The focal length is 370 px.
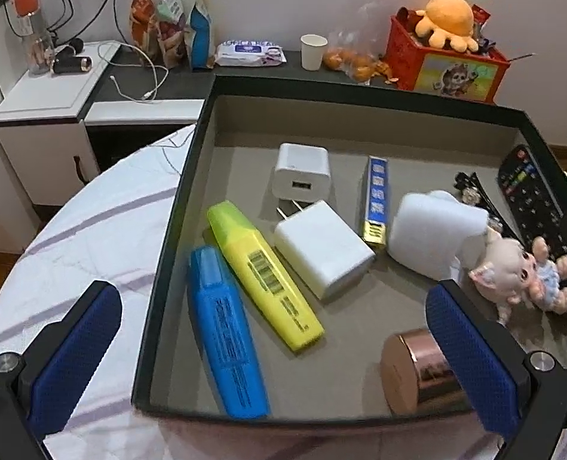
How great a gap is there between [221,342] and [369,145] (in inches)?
7.92

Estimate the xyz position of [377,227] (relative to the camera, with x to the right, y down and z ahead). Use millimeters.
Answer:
(60, -1, 230)

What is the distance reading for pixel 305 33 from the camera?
992 mm

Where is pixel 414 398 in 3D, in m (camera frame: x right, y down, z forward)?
(0.060, 0.080, 0.152)

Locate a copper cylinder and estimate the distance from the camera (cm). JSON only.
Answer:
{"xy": [420, 376], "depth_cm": 15.1}

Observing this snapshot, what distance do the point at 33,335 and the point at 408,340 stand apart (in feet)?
0.699

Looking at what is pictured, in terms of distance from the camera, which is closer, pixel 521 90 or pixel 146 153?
pixel 146 153

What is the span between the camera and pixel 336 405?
18.4 cm

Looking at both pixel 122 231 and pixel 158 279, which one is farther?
pixel 122 231

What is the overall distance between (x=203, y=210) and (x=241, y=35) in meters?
0.939

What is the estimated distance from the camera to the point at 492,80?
2.943ft

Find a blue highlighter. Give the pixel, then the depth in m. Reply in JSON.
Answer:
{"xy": [229, 340], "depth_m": 0.188}

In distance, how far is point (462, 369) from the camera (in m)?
0.088

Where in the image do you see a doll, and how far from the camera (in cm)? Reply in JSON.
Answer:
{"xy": [521, 277], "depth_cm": 19.2}

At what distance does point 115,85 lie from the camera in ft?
2.840

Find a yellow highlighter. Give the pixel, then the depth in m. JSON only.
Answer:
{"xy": [264, 277], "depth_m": 0.210}

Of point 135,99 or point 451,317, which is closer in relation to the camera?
point 451,317

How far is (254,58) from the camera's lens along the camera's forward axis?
0.939 meters

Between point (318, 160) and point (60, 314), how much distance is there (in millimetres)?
201

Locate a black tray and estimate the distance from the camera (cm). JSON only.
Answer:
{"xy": [184, 203], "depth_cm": 20.5}

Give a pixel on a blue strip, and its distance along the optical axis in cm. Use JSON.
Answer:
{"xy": [376, 200], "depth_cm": 24.4}

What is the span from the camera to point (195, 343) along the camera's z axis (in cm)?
19.8

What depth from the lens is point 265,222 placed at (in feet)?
0.823
